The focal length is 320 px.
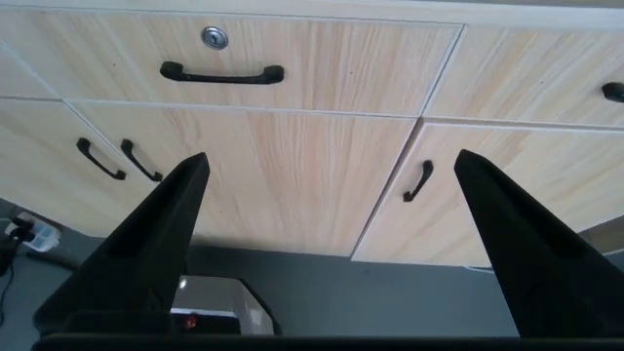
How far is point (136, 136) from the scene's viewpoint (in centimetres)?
48.6

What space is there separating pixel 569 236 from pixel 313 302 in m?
1.037

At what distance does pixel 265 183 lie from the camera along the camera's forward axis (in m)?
0.626

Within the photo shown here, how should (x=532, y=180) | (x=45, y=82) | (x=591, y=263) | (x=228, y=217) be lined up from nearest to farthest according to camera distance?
(x=591, y=263) < (x=45, y=82) < (x=532, y=180) < (x=228, y=217)

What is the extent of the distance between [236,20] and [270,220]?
60.5cm

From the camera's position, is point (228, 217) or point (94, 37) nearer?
point (94, 37)

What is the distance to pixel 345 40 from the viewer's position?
29.3 centimetres

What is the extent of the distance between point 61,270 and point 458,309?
131.4cm

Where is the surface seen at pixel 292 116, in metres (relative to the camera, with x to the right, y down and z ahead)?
(-0.022, -0.074, 0.410)

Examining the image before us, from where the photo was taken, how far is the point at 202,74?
343 millimetres

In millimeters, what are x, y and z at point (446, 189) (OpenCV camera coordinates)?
(257, 30, 596)

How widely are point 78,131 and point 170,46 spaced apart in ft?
0.925

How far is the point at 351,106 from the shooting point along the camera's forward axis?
38.6cm

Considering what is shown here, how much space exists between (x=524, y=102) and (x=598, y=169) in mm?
256

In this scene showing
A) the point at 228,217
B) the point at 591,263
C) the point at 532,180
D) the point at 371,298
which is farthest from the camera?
the point at 371,298

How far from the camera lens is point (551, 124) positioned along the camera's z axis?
15.75 inches

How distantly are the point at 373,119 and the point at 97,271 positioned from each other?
0.371 m

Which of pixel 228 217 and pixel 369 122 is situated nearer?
pixel 369 122

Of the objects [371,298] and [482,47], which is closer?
[482,47]

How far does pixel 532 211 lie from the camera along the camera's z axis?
0.091 metres

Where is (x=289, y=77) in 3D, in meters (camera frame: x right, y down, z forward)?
(-0.022, -0.104, 0.343)

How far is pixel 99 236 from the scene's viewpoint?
1165mm

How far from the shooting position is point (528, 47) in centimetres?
29.1
